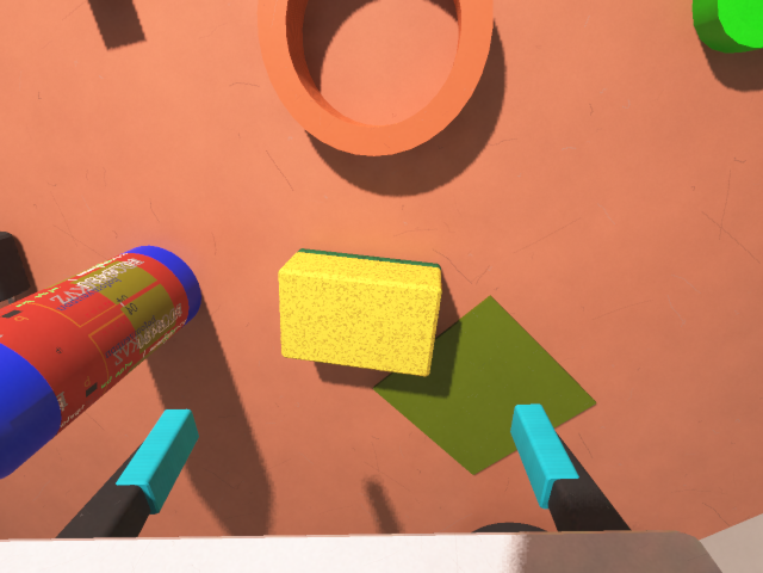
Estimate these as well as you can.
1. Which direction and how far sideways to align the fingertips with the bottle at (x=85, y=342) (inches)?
4.9 in to the left, approximately.
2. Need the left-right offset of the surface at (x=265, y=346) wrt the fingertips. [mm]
From here, 70 mm to the left.
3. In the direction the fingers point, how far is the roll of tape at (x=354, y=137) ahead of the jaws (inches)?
About 3.8 in, forward only.
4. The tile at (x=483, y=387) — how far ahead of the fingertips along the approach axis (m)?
0.103 m more.
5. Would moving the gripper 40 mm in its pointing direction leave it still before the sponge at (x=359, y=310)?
Yes.
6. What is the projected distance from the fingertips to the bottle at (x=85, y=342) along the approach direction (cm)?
4.7 cm more.
